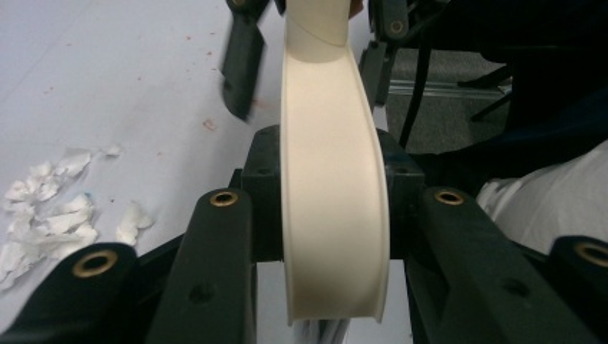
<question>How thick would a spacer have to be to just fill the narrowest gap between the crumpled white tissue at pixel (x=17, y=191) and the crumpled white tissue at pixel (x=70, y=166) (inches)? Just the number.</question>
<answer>0.7</answer>
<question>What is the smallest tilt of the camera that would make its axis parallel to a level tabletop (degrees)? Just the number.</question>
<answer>55</answer>
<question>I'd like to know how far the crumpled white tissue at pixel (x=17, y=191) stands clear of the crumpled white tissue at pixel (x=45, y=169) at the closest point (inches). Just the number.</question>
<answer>0.3</answer>
